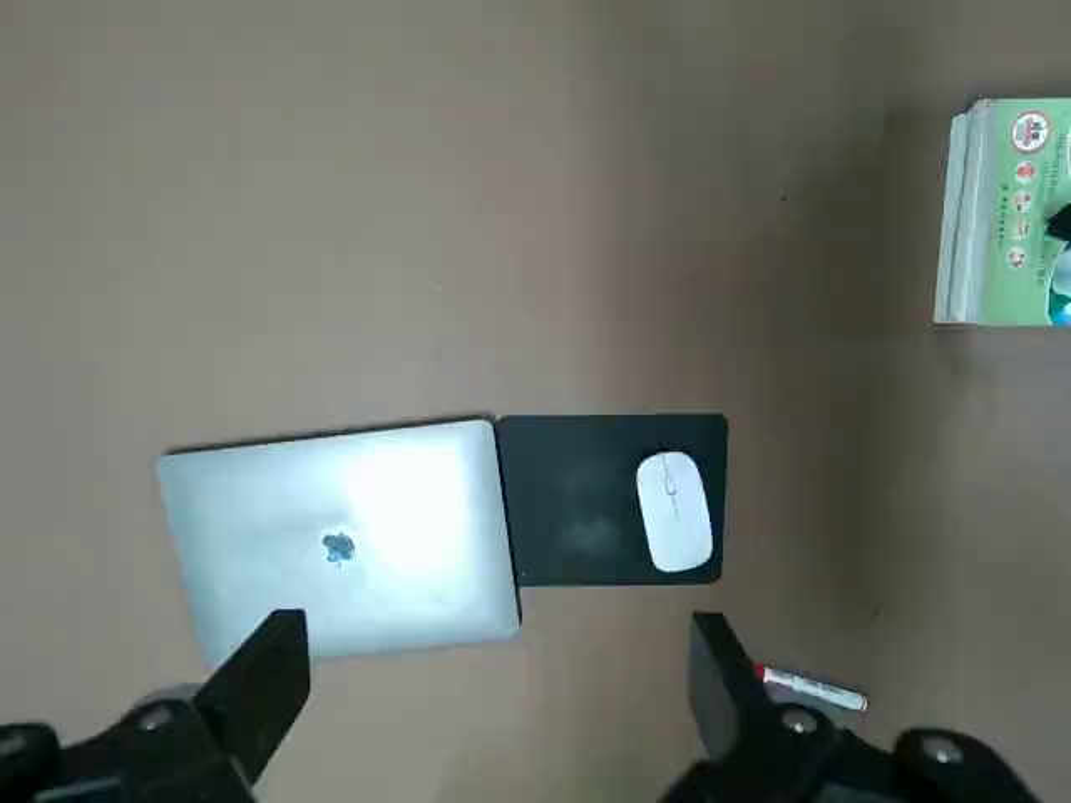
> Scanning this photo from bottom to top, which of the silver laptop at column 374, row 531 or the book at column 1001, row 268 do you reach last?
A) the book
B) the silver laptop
A)
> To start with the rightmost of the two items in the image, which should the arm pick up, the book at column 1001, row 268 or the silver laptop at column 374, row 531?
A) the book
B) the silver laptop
A)
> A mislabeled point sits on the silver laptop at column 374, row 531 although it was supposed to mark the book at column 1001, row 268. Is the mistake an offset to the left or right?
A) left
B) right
A)
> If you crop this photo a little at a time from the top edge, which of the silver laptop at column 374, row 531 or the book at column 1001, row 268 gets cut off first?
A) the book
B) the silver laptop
A)
